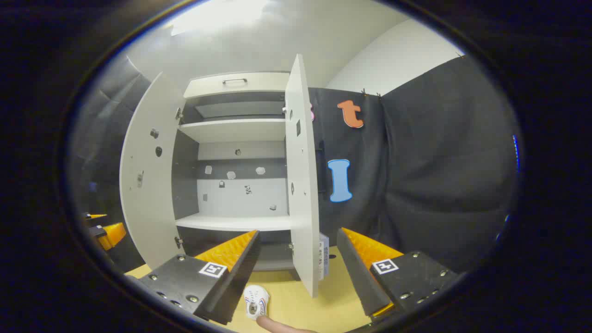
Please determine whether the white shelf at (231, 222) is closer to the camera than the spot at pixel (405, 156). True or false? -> True.
